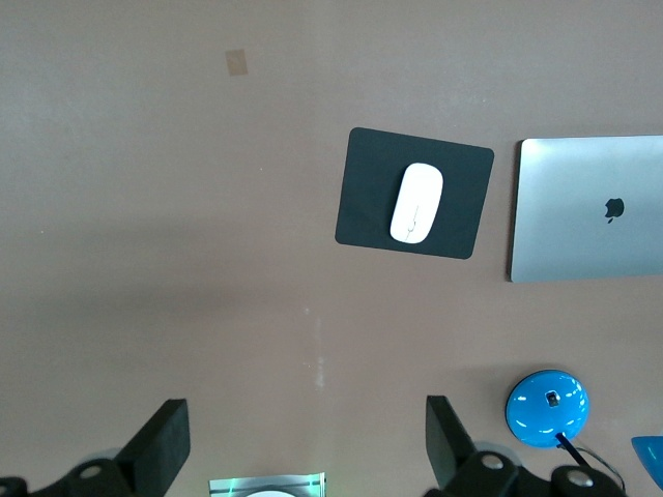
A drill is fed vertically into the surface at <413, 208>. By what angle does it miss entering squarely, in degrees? approximately 3°
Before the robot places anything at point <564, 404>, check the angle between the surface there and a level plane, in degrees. approximately 6°
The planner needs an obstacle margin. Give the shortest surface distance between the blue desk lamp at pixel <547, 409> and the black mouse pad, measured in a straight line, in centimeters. approximately 23.3 cm
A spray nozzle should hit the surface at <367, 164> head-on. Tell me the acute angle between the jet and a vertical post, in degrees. approximately 0°
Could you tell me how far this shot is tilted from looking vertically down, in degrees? approximately 15°
